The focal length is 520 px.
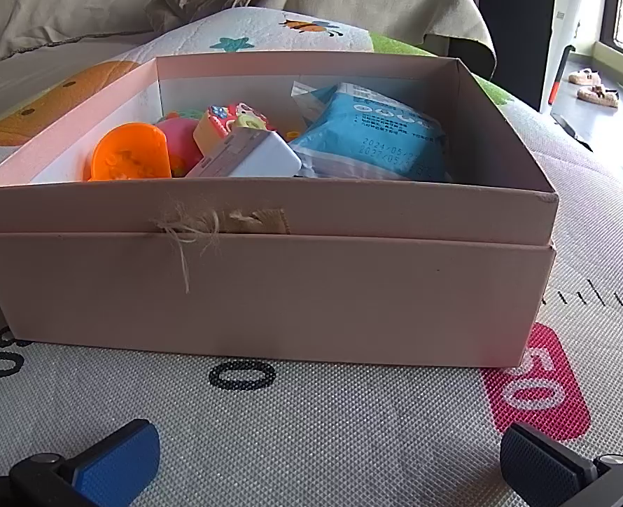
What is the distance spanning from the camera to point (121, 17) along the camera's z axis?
1.308 meters

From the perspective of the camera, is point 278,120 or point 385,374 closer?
point 385,374

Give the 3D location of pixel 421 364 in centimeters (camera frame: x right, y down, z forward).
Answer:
(3.8, 3.8, 17.5)

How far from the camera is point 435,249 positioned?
0.489 feet

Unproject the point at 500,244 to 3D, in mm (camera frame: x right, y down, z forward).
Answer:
(55, -3, 147)

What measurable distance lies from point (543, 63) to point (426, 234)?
4.557 ft

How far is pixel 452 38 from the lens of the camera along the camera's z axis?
73.1cm

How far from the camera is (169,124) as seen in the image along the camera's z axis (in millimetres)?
284

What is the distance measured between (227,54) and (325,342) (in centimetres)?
21.8

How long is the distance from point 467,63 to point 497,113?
60.1cm

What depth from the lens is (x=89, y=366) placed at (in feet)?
0.592

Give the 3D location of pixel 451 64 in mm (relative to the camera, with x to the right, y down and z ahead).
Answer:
(84, -116, 296)

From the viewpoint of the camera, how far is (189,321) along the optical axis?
17.4 centimetres

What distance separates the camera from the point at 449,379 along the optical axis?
0.172 metres

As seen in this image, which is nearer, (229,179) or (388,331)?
(229,179)

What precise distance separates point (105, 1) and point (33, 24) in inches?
10.10

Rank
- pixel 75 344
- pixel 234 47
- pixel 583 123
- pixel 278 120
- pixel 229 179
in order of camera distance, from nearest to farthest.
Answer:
pixel 229 179 → pixel 75 344 → pixel 278 120 → pixel 234 47 → pixel 583 123

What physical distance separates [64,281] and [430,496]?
0.460 feet

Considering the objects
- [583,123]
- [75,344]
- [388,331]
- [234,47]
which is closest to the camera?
[388,331]

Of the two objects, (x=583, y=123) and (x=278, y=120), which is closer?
(x=278, y=120)

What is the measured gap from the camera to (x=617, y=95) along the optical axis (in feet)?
8.099

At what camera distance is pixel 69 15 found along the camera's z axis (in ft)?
4.301
